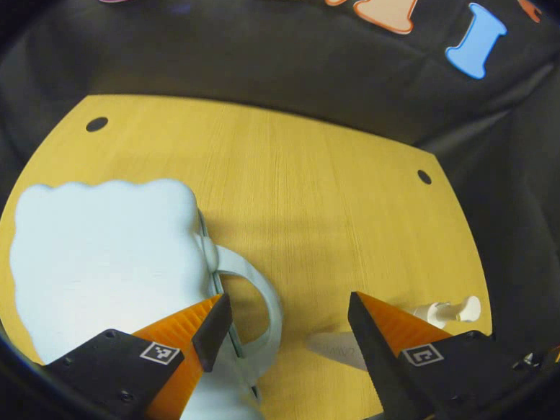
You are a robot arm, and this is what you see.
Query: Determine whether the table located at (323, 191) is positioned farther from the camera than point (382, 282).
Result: Yep.
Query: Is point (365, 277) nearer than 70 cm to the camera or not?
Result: Yep.
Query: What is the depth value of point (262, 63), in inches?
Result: 16.2 in.
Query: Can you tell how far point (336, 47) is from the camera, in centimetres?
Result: 36.5 cm.
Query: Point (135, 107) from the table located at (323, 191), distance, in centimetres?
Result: 51.6 cm.
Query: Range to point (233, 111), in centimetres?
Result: 51.6 cm.
